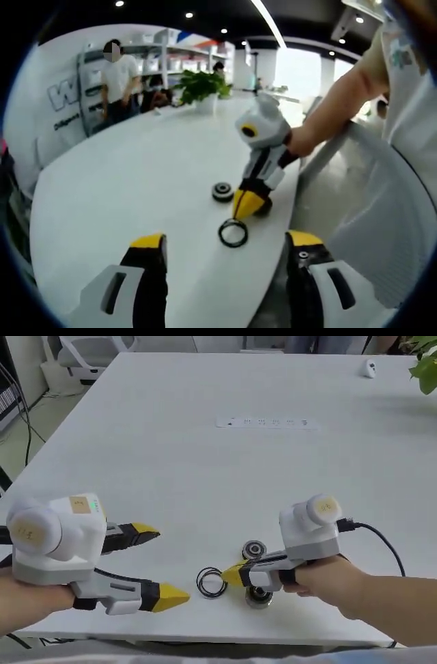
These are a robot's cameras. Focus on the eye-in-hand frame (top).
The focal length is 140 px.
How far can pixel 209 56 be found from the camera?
273.6 cm

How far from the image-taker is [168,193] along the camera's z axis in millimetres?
292

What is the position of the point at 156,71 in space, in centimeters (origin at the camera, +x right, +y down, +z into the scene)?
(-105.9, -153.6, 175.5)

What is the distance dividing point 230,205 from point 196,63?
3.425m

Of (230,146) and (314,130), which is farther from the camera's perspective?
(230,146)

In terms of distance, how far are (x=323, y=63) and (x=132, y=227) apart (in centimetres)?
573.3

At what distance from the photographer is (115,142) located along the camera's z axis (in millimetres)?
552

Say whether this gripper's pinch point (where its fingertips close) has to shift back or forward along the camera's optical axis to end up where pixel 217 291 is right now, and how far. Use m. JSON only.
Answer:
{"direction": "forward", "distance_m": 0.021}

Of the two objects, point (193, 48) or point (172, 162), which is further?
point (193, 48)

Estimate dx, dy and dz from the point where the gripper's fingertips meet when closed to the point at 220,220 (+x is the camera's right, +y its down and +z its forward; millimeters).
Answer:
(-8, 31, 120)

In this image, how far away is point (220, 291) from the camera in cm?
13.6

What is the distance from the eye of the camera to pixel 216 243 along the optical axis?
7.88 inches

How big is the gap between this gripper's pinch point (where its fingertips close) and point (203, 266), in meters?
0.099

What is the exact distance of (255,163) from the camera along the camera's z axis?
24.2 cm

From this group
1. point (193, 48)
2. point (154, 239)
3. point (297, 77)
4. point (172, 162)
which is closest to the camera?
point (154, 239)

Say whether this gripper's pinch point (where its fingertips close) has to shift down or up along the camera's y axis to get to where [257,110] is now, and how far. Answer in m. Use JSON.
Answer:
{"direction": "up", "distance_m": 0.145}

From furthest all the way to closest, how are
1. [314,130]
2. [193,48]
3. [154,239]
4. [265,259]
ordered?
[193,48] > [314,130] > [265,259] > [154,239]

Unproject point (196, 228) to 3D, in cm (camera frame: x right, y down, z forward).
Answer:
(-4.2, 9.9, 22.3)

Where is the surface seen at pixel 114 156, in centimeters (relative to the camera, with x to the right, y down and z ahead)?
(-41.2, -4.6, 44.0)

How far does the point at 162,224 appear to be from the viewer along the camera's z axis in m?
0.226

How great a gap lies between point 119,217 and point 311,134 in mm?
400

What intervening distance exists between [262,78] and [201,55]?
96.80 inches

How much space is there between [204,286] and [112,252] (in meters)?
0.163

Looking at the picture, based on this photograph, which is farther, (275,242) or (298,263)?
(275,242)

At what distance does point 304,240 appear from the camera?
0.279 feet

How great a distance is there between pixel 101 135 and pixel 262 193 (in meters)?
1.015

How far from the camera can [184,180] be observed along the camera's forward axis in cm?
32.7
